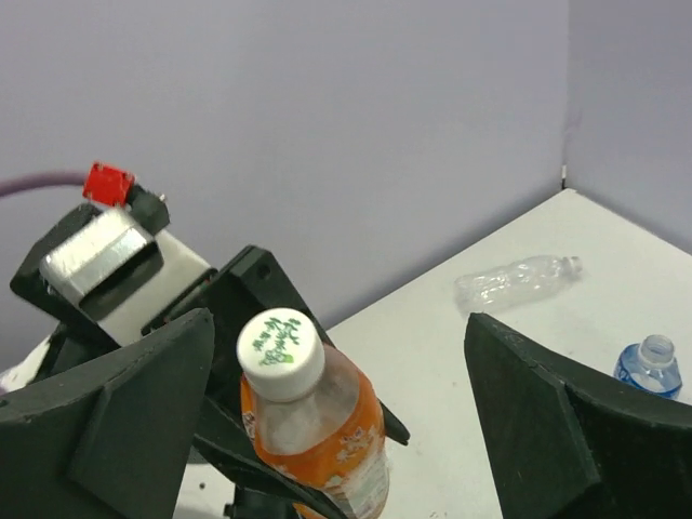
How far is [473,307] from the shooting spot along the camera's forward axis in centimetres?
81.7

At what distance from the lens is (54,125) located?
1.670 ft

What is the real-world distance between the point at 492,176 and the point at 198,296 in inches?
29.16

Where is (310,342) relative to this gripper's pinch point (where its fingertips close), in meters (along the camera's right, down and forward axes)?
(-0.010, 0.012, 0.020)

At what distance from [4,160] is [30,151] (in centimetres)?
2.7

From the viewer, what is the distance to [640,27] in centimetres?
66.0

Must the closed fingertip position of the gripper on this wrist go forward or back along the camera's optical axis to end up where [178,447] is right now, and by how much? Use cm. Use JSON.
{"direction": "back", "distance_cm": 3.1}

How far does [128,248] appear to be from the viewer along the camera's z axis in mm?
199

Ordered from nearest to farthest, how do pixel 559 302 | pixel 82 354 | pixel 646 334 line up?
1. pixel 82 354
2. pixel 646 334
3. pixel 559 302

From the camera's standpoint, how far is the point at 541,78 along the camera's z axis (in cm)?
79.5

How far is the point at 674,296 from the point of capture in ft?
2.40

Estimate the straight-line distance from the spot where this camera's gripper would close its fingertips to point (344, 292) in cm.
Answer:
70.3

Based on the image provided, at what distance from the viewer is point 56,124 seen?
510 mm

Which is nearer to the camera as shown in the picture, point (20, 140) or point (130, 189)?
point (130, 189)

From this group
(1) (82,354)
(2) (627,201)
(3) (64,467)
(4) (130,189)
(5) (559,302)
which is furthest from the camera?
(2) (627,201)

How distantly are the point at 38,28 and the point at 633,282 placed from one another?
88.0 cm

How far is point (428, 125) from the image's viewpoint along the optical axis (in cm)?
73.9

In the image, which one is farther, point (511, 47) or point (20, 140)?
point (511, 47)

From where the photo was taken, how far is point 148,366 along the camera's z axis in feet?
0.33

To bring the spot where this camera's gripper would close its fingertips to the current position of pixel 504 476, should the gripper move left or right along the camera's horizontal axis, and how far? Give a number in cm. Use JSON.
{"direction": "right", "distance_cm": 4.1}

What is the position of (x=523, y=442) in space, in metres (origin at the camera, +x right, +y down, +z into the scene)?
(0.038, 0.039, 0.100)

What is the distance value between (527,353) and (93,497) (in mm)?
89

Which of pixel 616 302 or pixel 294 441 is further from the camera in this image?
pixel 616 302

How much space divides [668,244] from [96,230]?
0.90 metres

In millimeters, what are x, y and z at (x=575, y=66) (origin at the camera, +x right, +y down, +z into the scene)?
(393, -330, 794)

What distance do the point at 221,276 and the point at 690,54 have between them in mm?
708

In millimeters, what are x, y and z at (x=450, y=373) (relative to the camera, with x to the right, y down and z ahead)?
(165, 180, 741)
